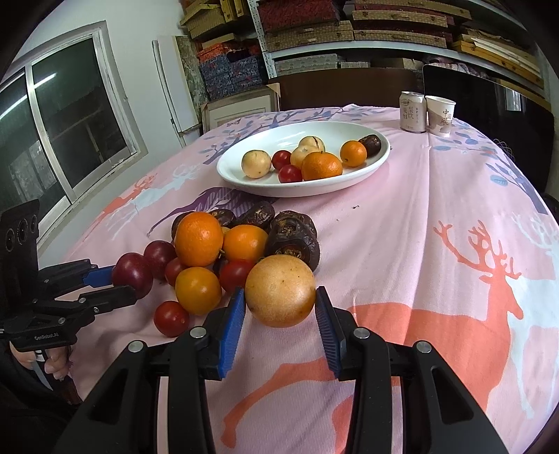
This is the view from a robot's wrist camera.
[request] A laser rangefinder at the camera fires one pulse that strikes both the can at (x=412, y=103) and the yellow fruit at (x=280, y=287). Does the reflection off the can at (x=412, y=103) come back later?
[reply] yes
[request] An instruction says 'move ___ from the can at (x=412, y=103) to reach the yellow fruit at (x=280, y=287)' in the camera's view. Which word would make it wrong, left or right?
[reply] right
[request] If a function returns true when its first argument is farther from the camera, does `check(the paper cup at (x=439, y=108), the big orange at (x=198, y=238))` return true?
[reply] yes
[request] Which of the big orange at (x=198, y=238) or the can at (x=412, y=103) leaves more empty space between itself and the top of the image?
[reply] the big orange
[request] If the camera turned toward the can at (x=412, y=103) and badly overshot, from which edge of the view would the can at (x=412, y=103) leave, left or right?
[reply] left
